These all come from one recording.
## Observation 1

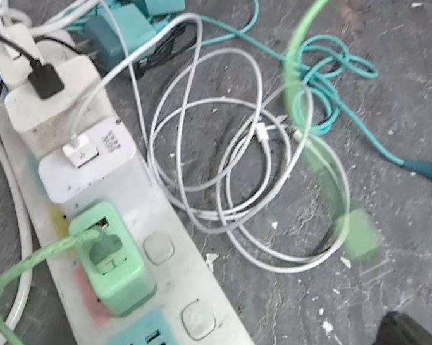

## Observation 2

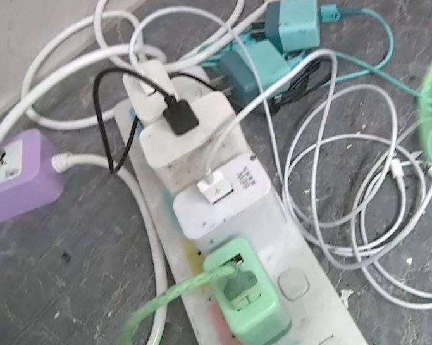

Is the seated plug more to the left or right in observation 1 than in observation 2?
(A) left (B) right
A
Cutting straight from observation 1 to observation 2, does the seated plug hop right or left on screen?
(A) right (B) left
A
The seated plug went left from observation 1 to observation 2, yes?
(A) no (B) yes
A
